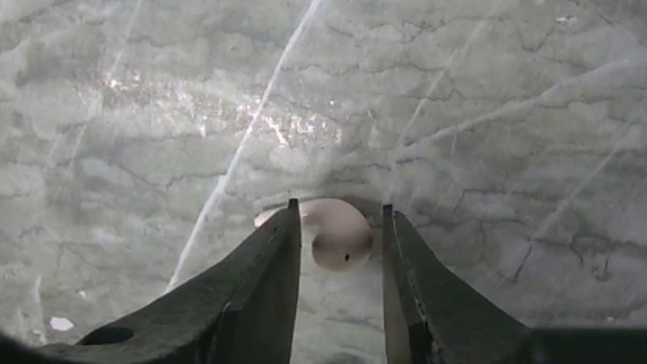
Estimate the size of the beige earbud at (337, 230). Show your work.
True size: about 1.8 cm
Opposite edges: (327, 198), (350, 267)
Apparent size = sqrt((350 - 327)^2 + (267 - 198)^2) = 73 px
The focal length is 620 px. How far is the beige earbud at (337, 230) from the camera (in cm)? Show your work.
Depth = focal length * true size / apparent size = 620 * 1.8 / 73 = 15.3 cm
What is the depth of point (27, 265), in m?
0.189
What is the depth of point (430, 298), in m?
0.092
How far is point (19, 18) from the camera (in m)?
0.165
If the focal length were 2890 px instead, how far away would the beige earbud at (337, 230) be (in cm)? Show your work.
Depth = focal length * true size / apparent size = 2890 * 1.8 / 73 = 71.3 cm
